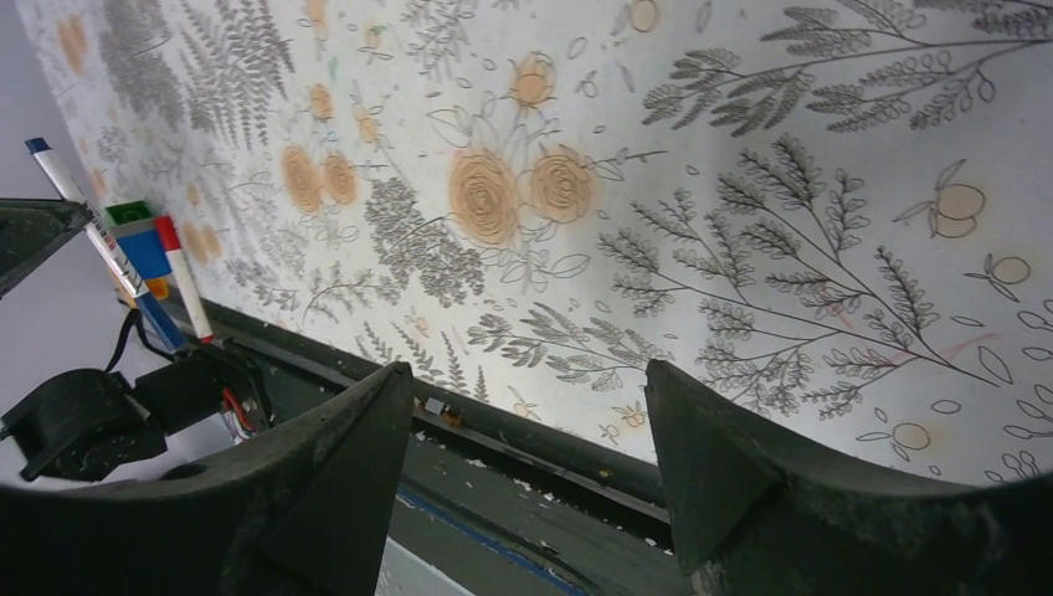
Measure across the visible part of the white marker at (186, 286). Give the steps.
Real size ≈ 12.1 cm
Endpoints: (161, 216), (206, 341)
Size in the image = √((206 - 161)² + (341 - 216)²) = 133 px
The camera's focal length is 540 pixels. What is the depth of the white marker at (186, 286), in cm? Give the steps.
Depth = focal length · real size / size in the image = 540 · 12.1 / 133 = 49.1 cm
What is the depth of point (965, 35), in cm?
11.9
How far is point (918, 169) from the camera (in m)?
0.13
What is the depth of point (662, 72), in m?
0.16
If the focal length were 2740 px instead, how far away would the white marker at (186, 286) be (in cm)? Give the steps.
Depth = focal length · real size / size in the image = 2740 · 12.1 / 133 = 249.3 cm
